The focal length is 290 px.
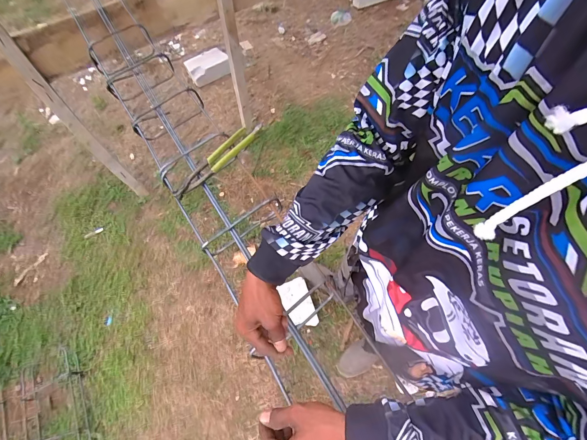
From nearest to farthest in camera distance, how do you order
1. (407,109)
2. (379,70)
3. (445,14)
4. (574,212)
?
(574,212) → (445,14) → (407,109) → (379,70)

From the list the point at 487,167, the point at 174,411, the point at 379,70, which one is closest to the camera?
the point at 487,167

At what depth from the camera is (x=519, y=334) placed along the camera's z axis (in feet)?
0.70

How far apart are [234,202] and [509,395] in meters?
1.42

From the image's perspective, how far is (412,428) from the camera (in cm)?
30.7

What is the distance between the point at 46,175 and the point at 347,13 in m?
2.29

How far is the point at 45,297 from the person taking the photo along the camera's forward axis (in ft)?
4.42

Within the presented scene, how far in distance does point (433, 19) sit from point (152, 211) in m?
1.57

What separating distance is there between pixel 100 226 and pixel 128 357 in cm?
68.4

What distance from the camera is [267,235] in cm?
39.9

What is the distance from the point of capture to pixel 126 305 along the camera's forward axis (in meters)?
1.34

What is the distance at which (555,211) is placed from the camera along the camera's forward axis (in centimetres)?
17.0

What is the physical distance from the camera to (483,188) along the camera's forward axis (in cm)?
20.7

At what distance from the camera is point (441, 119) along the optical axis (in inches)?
9.96

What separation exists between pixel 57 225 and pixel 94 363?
0.76m

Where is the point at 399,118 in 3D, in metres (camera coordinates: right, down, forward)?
(0.113, -0.109, 0.315)

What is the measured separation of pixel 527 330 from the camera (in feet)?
0.68

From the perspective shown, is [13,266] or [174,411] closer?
[174,411]

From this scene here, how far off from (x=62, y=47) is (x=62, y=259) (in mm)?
960

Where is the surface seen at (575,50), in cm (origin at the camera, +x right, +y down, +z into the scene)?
(14.3, -8.6, 14.9)

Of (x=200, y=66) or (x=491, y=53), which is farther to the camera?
(x=200, y=66)

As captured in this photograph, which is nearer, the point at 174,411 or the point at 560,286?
the point at 560,286

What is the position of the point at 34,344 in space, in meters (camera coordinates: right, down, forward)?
(-1.094, 0.528, 1.241)
